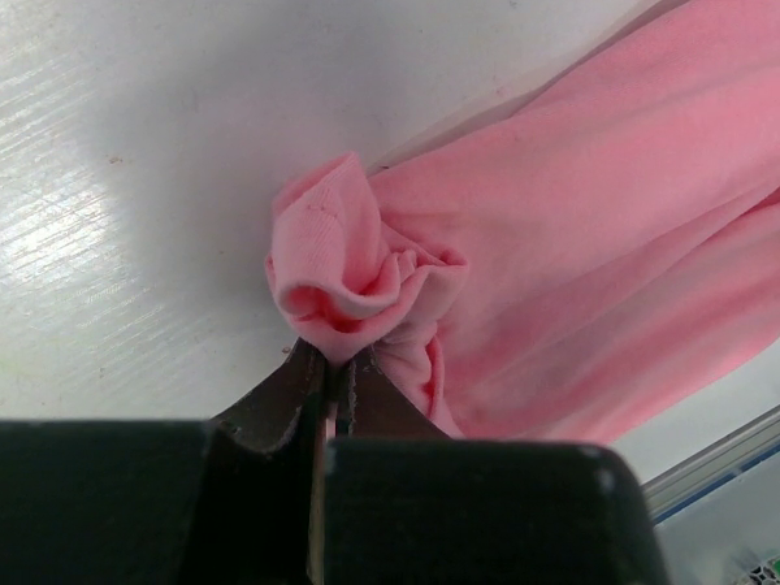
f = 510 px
Right now, the pink fabric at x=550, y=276 is 7.6 centimeters from the gripper tips.
